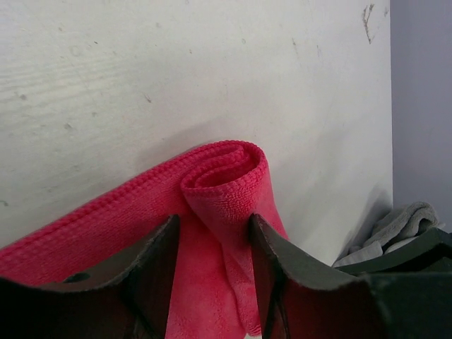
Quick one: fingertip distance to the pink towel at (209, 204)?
0.8 centimetres.
